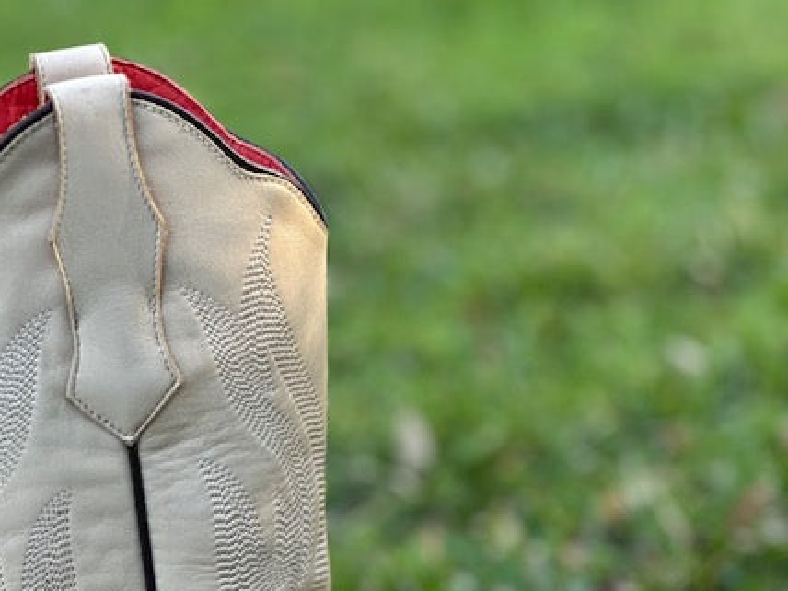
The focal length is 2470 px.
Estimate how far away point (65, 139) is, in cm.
76.8
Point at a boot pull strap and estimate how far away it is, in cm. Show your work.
Location: (107, 253)
Edge pixels: (81, 50), (129, 440)
Apparent size = √((129 - 81)² + (440 - 50)²) = 393 px
Actual size ≈ 12.5 cm
Depth = focal length × actual size / apparent size = 2470 × 12.5 / 393 = 78.6 cm
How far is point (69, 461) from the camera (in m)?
0.803
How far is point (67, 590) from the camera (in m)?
0.821
